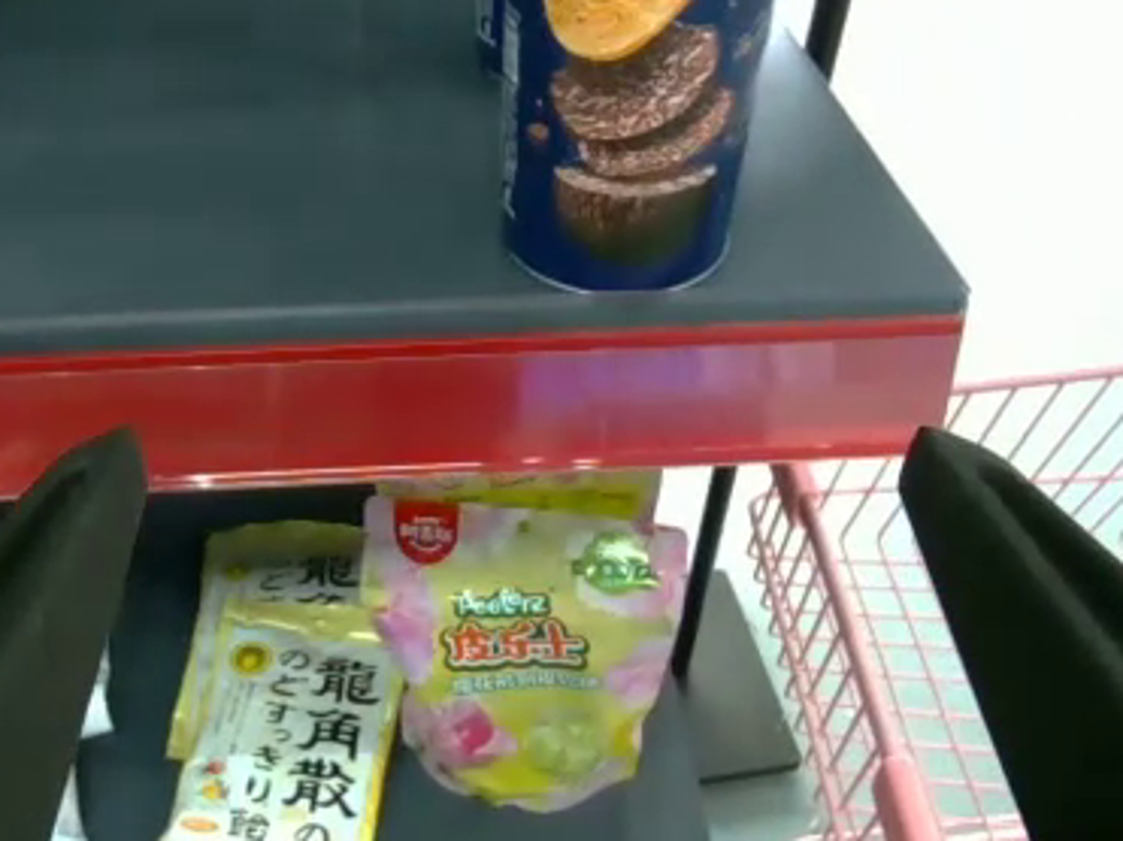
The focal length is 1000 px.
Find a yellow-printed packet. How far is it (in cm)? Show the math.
Pixel: (279, 785)
Edge pixels: (201, 729), (386, 759)
Size in the image = √((386 - 201)² + (759 - 729)²) = 187 px
Actual size ≈ 11.9 cm
Depth = focal length × actual size / size in the image = 1000 × 11.9 / 187 = 63.6 cm
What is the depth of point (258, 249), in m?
0.296
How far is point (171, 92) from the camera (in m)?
0.384
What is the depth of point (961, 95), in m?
2.473
